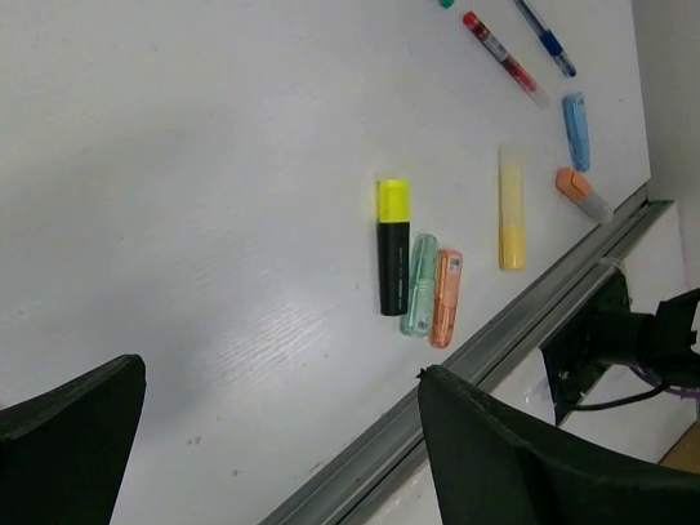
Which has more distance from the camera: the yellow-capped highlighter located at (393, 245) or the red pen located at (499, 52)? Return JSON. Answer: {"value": "red pen"}
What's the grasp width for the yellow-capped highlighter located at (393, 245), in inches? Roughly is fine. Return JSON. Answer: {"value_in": 1}
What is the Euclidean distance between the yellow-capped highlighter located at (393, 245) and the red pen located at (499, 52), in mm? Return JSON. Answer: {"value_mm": 225}
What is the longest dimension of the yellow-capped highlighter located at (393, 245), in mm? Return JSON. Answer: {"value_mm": 104}
